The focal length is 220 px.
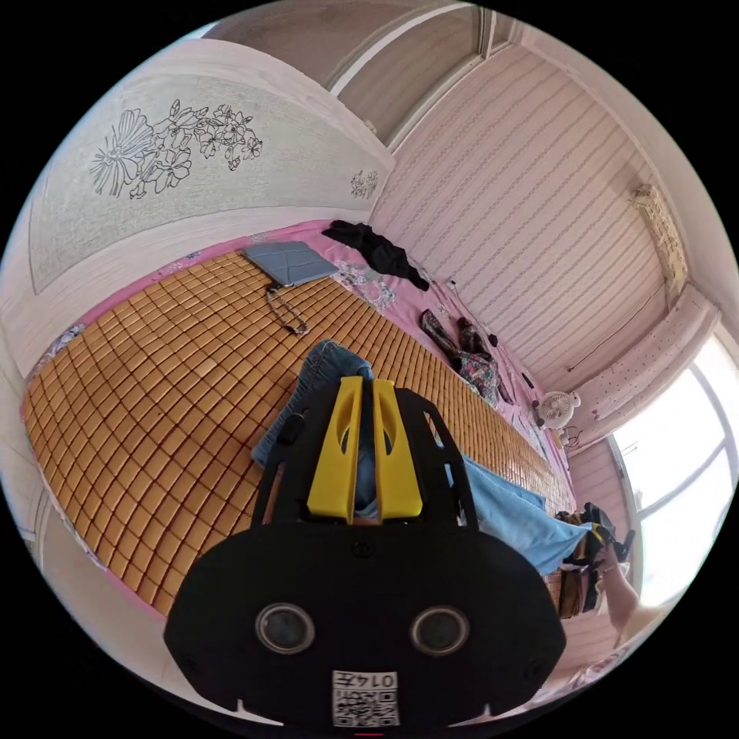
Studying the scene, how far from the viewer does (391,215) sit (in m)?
1.28

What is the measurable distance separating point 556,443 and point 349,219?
6.188ft

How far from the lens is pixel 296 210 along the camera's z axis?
1.989 feet

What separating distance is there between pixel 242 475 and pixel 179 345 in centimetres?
22.5

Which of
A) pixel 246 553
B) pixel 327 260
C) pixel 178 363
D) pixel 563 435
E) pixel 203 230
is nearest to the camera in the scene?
pixel 246 553

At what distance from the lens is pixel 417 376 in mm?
569

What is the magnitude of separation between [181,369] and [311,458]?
313mm

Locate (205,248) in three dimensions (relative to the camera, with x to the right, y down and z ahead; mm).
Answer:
(-408, -315, 378)

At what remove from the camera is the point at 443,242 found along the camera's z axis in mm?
1308

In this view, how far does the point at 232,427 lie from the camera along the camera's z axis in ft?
0.84

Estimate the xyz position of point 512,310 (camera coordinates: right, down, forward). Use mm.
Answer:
(1092, -524, 1449)

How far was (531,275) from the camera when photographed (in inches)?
48.47

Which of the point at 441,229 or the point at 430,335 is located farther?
the point at 441,229

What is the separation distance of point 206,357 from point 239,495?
8.30 inches

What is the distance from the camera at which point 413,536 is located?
0.157 feet

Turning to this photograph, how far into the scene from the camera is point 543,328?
1.43 m

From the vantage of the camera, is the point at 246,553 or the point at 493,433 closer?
the point at 246,553

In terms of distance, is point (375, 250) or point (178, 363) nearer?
point (178, 363)

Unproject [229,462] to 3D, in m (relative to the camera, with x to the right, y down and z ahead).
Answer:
(-0.183, 0.107, 0.227)

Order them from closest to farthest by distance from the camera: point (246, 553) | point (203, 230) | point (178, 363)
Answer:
1. point (246, 553)
2. point (178, 363)
3. point (203, 230)

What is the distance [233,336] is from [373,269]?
71.1cm

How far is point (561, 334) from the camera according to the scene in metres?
1.40

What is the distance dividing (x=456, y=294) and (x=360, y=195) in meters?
0.92
